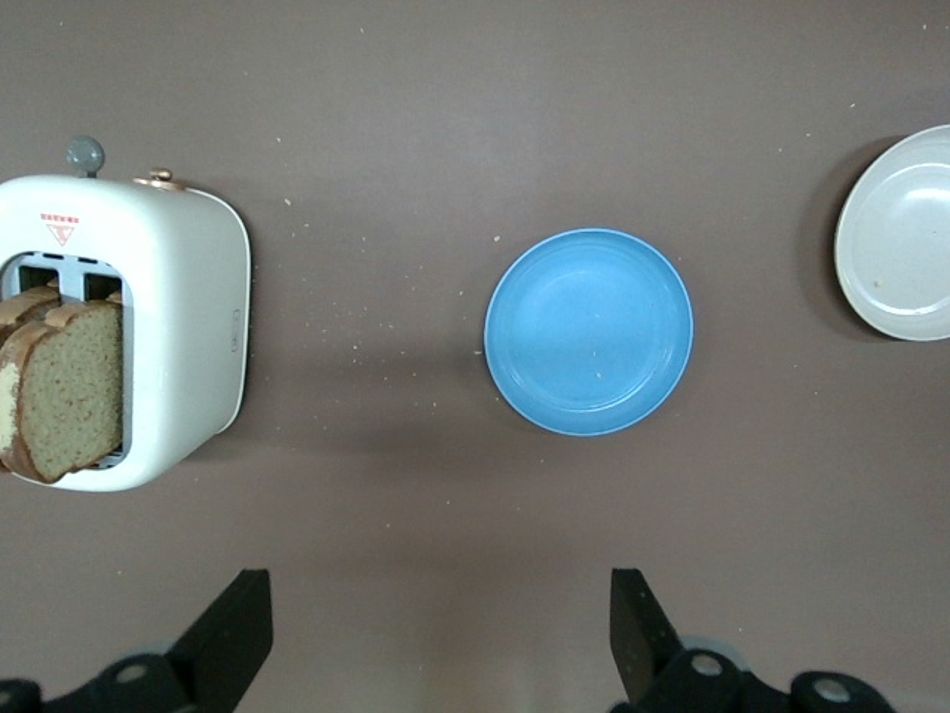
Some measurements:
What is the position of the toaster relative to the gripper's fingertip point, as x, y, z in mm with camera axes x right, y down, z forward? [-207, -144, 220]
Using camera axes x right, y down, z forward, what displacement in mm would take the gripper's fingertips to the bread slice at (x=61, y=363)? [-248, -62, 188]
